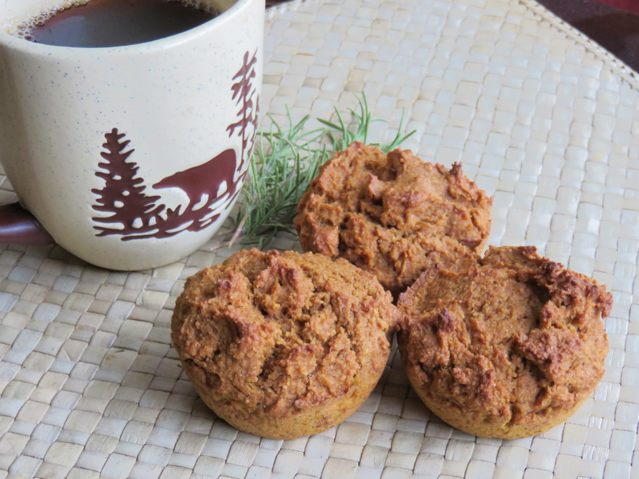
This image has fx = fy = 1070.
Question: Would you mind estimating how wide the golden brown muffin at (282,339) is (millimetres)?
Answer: About 67mm.

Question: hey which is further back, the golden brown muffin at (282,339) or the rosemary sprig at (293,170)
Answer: The rosemary sprig.

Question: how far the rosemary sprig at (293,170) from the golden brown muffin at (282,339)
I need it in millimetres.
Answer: About 117mm.

